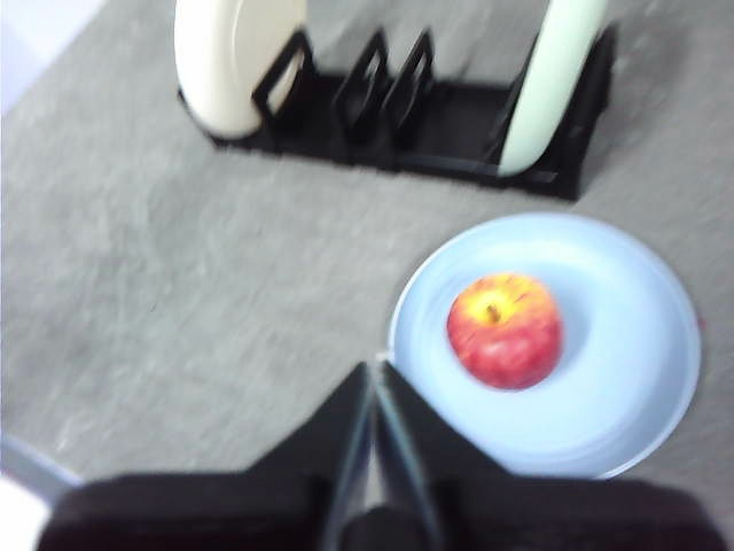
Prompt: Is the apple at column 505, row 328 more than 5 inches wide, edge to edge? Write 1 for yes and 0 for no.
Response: 0

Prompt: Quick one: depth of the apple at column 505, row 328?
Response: 31.3 centimeters.

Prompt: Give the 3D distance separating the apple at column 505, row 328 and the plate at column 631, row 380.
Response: 10.1 centimeters.

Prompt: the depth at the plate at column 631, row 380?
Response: 34.2 centimeters.

